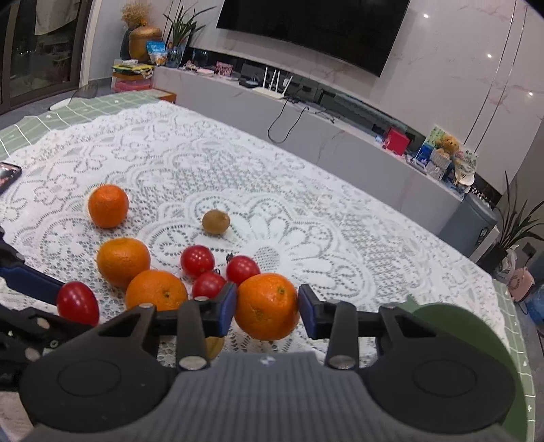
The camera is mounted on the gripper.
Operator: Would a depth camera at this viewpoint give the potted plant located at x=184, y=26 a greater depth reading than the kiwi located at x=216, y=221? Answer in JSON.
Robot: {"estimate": "yes"}
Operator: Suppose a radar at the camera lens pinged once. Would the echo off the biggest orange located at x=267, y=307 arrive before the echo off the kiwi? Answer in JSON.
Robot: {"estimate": "yes"}
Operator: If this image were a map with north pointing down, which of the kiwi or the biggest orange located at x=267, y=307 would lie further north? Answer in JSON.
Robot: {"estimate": "the biggest orange"}
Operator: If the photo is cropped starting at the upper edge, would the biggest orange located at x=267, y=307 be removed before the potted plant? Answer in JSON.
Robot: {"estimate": "no"}
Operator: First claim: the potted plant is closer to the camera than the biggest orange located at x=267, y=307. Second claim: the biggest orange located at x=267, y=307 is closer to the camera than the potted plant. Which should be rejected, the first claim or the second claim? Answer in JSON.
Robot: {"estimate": "the first claim"}
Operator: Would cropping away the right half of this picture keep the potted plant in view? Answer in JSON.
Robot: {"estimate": "yes"}
